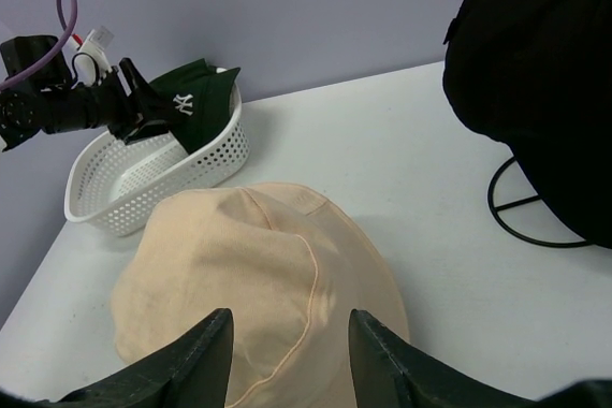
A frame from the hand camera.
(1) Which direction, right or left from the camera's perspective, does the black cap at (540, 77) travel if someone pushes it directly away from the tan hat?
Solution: right
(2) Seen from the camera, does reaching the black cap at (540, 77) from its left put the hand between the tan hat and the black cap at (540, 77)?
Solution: yes
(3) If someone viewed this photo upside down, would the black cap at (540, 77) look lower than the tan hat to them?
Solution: yes
